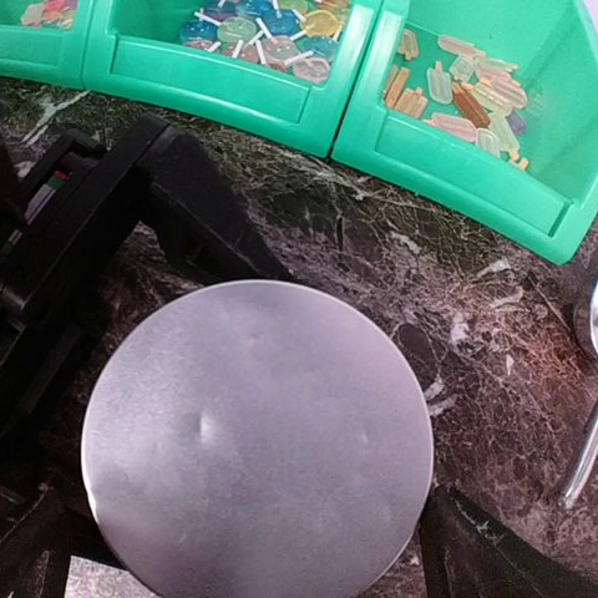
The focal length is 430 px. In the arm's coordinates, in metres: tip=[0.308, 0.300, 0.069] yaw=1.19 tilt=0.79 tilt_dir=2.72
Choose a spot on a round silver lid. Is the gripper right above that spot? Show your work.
Round silver lid: pixel (257, 451)
Spot straight below the gripper: (245, 516)
Error right in the picture ≈ 0.002 m
Error up in the picture ≈ 0.016 m
Picture right, in the arm's axes = (cos(yaw), sin(yaw)) = (cos(1.19), sin(1.19)) = (0.372, 0.928)
Picture up, in the arm's axes = (-sin(yaw), cos(yaw)) = (-0.928, 0.372)
Move = error right · picture right + error up · picture up = 0.002 · (0.372, 0.928) + 0.016 · (-0.928, 0.372) = (-0.014, 0.008) m
Target = tip + move = (0.308, 0.300) + (-0.014, 0.008) = (0.294, 0.308) m
Distance to move = √((-0.014)² + 0.008²) = 0.016 m
Lined up (within 0.02 m)? 0.016 < 0.02, so yes
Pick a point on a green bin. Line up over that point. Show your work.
Green bin: pixel (545, 206)
Spot straight below the gripper: (245, 516)
Error right in the picture ≈ 0.131 m
Error up in the picture ≈ 0.105 m
Picture right, in the arm's axes = (cos(yaw), sin(yaw)) = (cos(1.19), sin(1.19)) = (0.372, 0.928)
Picture up, in the arm's axes = (-sin(yaw), cos(yaw)) = (-0.928, 0.372)
Move = error right · picture right + error up · picture up = 0.131 · (0.372, 0.928) + 0.105 · (-0.928, 0.372) = (-0.049, 0.161) m
Target = tip + move = (0.308, 0.300) + (-0.049, 0.161) = (0.259, 0.461) m
Distance to move = √((-0.049)² + 0.161²) = 0.168 m
Already lined up (within 0.02 m)? 0.168 ≥ 0.02, so no
